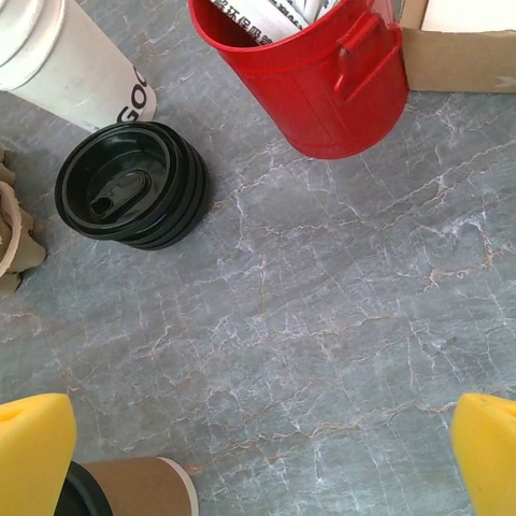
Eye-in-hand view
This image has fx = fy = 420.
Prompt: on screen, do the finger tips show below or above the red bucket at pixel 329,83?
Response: below

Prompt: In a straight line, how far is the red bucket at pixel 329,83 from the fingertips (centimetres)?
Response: 16.7

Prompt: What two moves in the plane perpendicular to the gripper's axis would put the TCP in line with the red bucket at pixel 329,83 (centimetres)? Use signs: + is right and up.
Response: (3.3, 5.8)

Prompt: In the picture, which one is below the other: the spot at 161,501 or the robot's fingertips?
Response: the spot at 161,501

